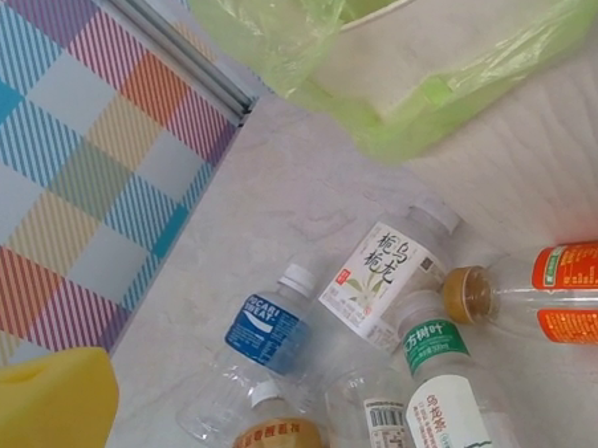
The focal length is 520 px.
Operator: Would the right arm have the shorter reach to the white-labelled bottle at pixel [459, 420], if arms stood at the photo's left and right edges?
Robot: yes
Operator: Which side of the white-labelled bottle at pixel [459, 420] do I nudge, left or right, so it ends up closer to the middle of the image?
Robot: right
